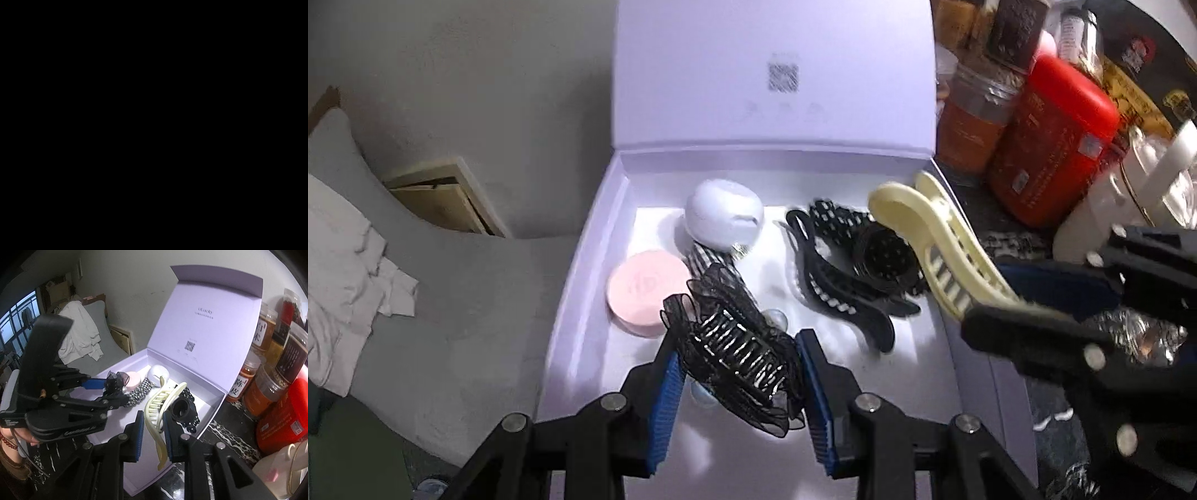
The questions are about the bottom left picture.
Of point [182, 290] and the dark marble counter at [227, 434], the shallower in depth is the dark marble counter at [227, 434].
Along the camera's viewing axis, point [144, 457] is 17.3 centimeters out.
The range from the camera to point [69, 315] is 55.6 centimeters.
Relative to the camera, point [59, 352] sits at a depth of 57.4 centimeters.
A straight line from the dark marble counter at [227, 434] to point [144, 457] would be 16.5 centimeters long.
